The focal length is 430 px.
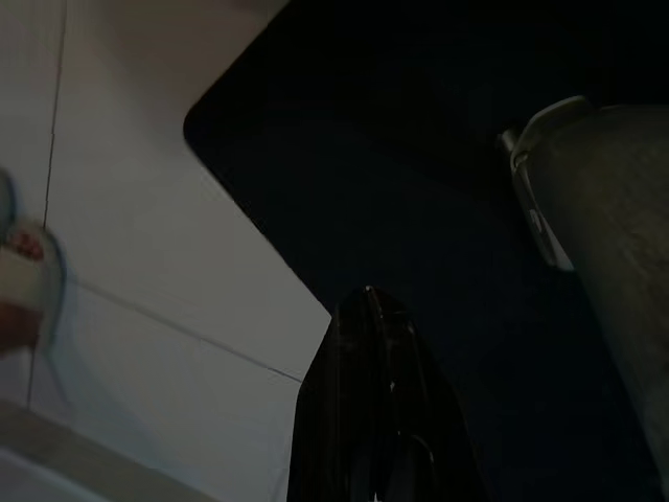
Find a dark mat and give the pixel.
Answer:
(419, 187)

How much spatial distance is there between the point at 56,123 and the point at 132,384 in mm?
489

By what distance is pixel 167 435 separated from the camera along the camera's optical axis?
2.719ft

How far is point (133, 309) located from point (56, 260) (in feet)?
0.539

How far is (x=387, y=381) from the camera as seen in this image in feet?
0.236

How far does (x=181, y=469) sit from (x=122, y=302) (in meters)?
0.361

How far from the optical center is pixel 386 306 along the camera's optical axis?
0.088 metres

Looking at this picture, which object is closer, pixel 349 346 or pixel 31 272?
pixel 349 346

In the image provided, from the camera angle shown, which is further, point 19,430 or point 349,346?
point 19,430

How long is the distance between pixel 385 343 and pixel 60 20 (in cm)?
83.6

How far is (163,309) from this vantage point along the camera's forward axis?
2.450 feet

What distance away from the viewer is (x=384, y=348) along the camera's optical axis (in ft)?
0.257

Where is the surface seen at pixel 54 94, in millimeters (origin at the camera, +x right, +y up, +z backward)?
(-465, 257, -690)

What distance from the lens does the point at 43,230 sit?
742mm

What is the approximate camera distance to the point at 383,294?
0.307ft

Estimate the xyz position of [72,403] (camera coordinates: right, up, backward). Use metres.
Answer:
(-0.539, -0.310, -0.853)

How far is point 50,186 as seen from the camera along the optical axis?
28.53 inches
